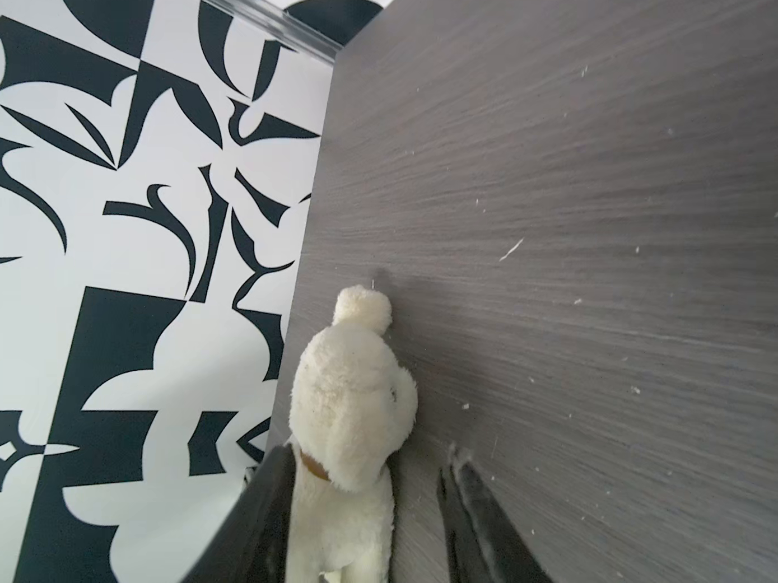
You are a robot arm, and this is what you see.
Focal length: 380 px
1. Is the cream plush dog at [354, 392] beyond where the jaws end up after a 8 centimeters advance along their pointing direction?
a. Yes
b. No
a. Yes
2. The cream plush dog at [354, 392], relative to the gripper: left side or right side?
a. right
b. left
b. left
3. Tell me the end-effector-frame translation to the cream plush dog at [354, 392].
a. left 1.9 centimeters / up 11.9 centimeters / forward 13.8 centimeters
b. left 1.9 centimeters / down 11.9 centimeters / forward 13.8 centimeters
b. left 1.9 centimeters / down 11.9 centimeters / forward 13.8 centimeters
